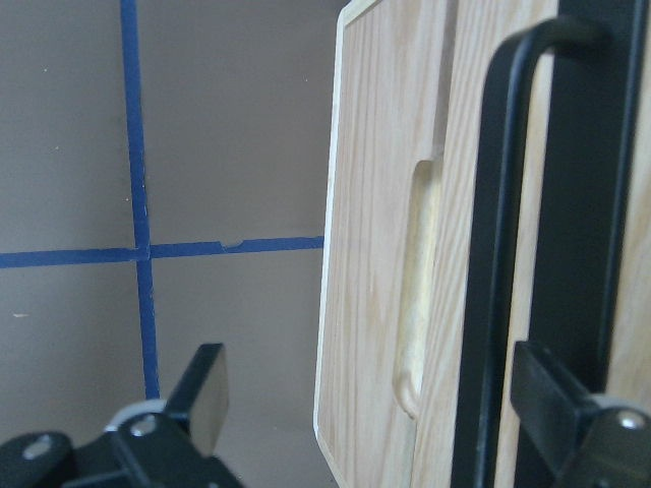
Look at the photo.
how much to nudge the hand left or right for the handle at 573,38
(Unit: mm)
right by 53 millimetres

